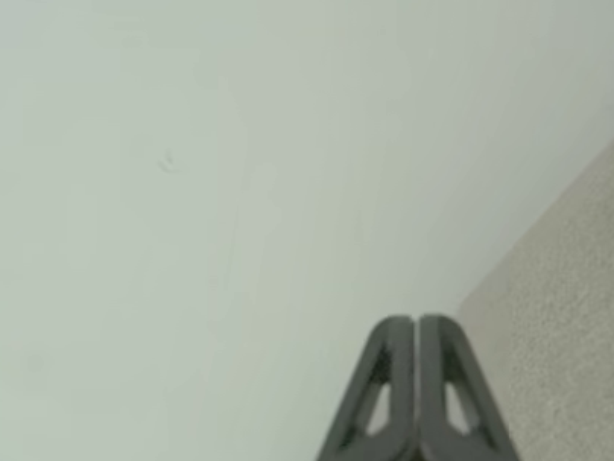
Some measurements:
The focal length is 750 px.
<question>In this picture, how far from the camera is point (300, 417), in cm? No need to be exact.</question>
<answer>I'd estimate 91 cm.</answer>
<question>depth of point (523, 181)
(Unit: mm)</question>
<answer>The camera is 674 mm from point (523, 181).</answer>
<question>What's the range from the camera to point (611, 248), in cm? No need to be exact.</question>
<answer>Its depth is about 36 cm.</answer>
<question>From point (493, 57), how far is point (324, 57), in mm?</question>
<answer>143 mm or so.</answer>
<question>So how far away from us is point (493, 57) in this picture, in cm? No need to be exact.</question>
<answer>Somewhere near 62 cm.</answer>
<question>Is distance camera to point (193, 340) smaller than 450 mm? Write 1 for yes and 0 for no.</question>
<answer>0</answer>
